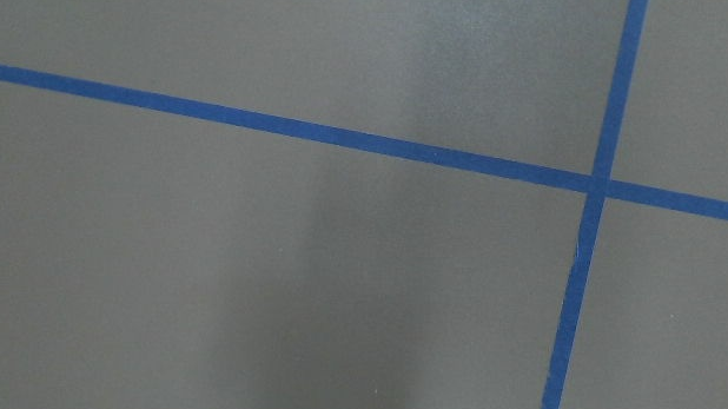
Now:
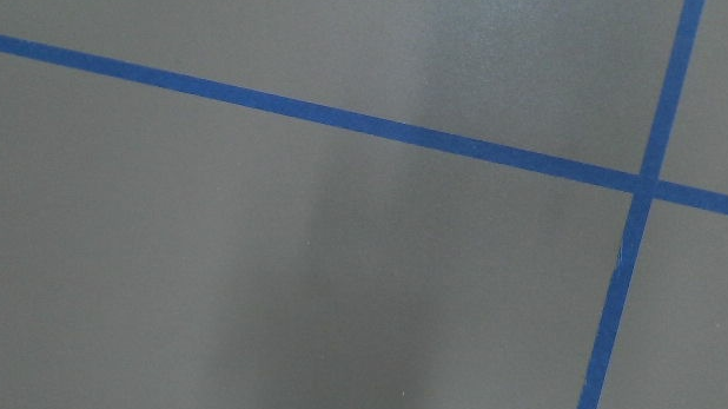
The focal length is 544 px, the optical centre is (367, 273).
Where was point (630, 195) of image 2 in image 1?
[584, 194]
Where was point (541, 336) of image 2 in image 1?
[505, 332]
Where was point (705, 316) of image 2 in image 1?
[659, 307]
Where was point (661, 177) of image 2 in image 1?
[612, 177]
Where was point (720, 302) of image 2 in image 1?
[673, 293]
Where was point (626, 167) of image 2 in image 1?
[579, 169]
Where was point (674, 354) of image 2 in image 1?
[632, 344]
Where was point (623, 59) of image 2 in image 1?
[572, 67]
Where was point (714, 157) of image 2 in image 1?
[661, 156]
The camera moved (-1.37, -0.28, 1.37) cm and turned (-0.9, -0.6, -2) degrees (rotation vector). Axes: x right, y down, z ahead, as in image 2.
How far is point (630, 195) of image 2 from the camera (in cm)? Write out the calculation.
In image 1: (584, 194)
Lens distortion: small
Without the rotation = (584, 194) rotated by (0.9, 0.6, 2) degrees = (594, 193)
Parallax in x = 594 − 630 = -36 px
Pixels from centre = 594 − 367 = 227 px
Depth = (focal length × move right − pixels from centre × move ahead) / parallax = (544 × (-1.37) − 227 × 1.37) / (-36) = (-745.28 − 310.99) / (-36) = -1056.27 / (-36) = 29.3 cm
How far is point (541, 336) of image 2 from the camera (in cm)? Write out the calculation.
In image 1: (505, 332)
Lens distortion: small
Without the rotation = (505, 332) rotated by (0.9, 0.6, 2) degrees = (509, 328)
Parallax in x = 509 − 541 = -32 px
Pixels from centre = 509 − 367 = 142 px
Depth = (focal length × move right − pixels from centre × move ahead) / parallax = (544 × (-1.37) − 142 × 1.37) / (-32) = (-745.28 − 194.54) / (-32) = -939.82 / (-32) = 29.4 cm
